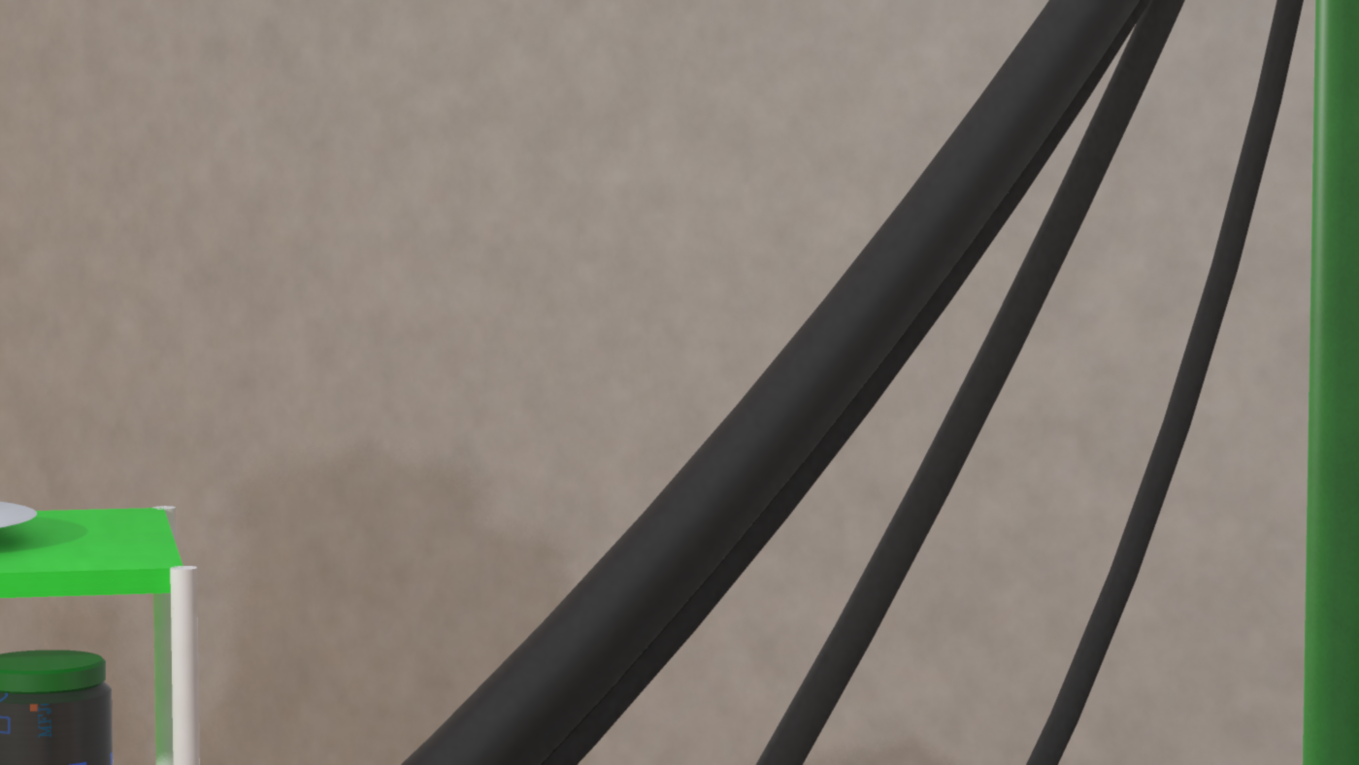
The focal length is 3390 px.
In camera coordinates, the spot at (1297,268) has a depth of 3.33 m.
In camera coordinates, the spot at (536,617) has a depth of 3.89 m.
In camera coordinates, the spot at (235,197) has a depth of 4.10 m.
